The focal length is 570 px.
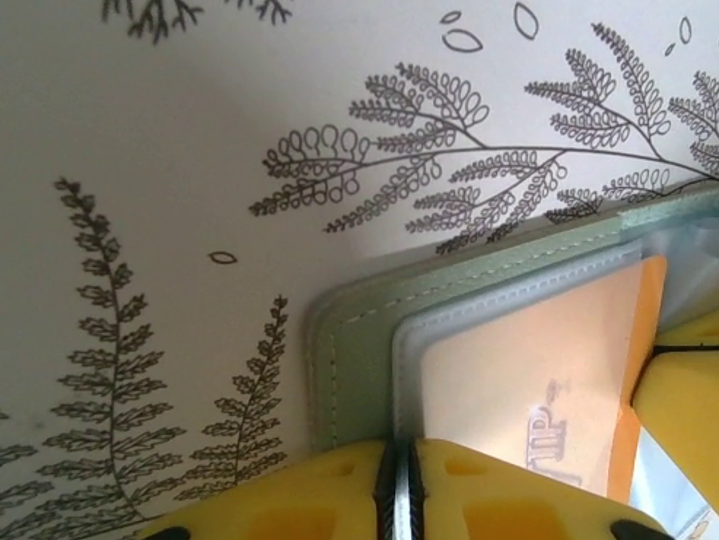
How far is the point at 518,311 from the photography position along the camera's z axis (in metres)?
0.09

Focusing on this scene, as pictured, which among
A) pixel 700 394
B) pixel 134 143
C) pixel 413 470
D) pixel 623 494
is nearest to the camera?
pixel 134 143

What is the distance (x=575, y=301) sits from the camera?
3.75 inches

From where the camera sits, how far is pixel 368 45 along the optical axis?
6.4cm

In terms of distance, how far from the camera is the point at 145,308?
2.59 inches

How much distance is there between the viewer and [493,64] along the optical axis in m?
0.07

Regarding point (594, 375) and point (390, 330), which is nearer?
point (390, 330)

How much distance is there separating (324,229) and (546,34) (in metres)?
0.04

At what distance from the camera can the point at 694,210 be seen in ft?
0.35

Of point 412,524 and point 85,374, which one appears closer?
point 85,374

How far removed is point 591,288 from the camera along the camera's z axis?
0.10 metres

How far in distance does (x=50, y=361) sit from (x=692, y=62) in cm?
10.4

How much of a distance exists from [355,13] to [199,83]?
0.02 metres

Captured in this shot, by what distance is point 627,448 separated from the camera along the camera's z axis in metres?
0.13

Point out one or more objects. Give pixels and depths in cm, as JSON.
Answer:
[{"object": "orange card", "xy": [544, 371], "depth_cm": 9.9}, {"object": "card holder", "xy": [356, 343], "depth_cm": 8.0}]

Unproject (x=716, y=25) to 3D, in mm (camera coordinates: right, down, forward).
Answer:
(60, -41, 90)

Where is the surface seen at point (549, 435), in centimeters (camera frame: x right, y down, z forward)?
(3.6, 3.2, 10.7)

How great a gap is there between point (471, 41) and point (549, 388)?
0.06 meters
